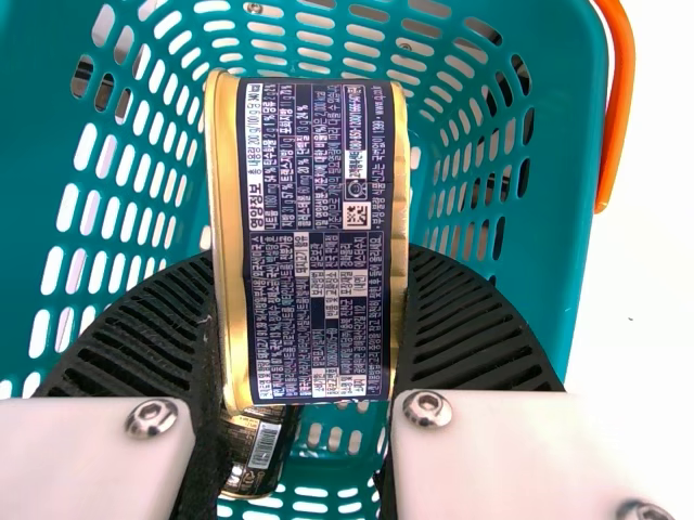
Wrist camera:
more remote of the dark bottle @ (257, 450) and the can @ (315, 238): the dark bottle
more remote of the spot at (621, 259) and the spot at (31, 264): the spot at (621, 259)
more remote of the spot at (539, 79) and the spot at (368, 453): the spot at (368, 453)
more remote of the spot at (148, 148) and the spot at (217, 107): the spot at (148, 148)
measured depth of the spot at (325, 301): 10.8cm
